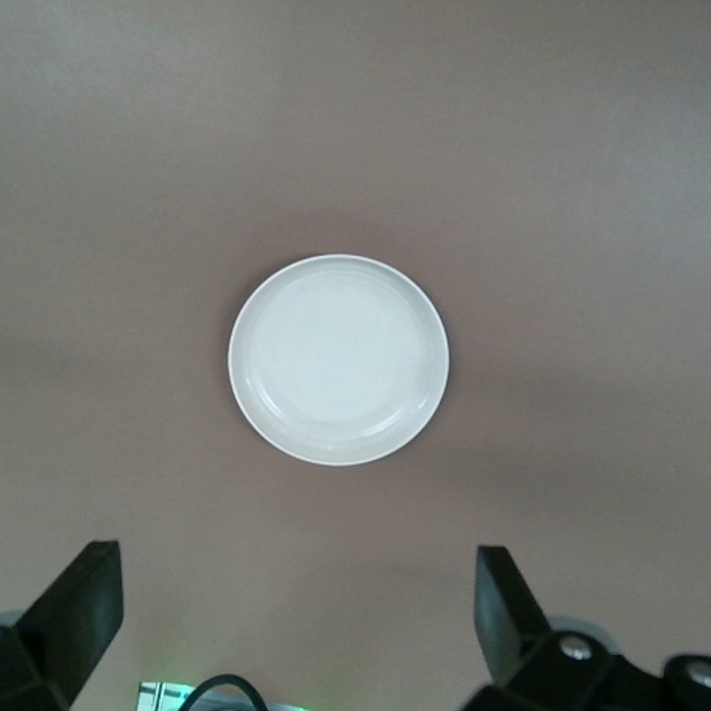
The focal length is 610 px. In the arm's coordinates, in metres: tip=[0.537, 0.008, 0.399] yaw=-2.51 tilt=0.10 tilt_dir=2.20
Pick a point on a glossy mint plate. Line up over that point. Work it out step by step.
Glossy mint plate: pixel (337, 345)
Spot straight below the gripper: (327, 309)
Gap right in the picture ≈ 0.009 m
Gap up in the picture ≈ -0.034 m
Picture right, in the arm's axes = (cos(yaw), sin(yaw)) = (cos(-2.51), sin(-2.51)) = (-0.807, -0.590)
Picture up, in the arm's axes = (-sin(yaw), cos(yaw)) = (0.590, -0.807)
Move = gap right * picture right + gap up * picture up = 0.009 * (-0.807, -0.590) + (-0.034) * (0.590, -0.807) = (-0.027, 0.022) m
Target = tip + move = (0.537, 0.008) + (-0.027, 0.022) = (0.510, 0.030) m
Length of the move = sqrt((-0.027)^2 + 0.022^2) = 0.035 m
Already lined up (within 0.02 m)? 0.035 >= 0.02, so no
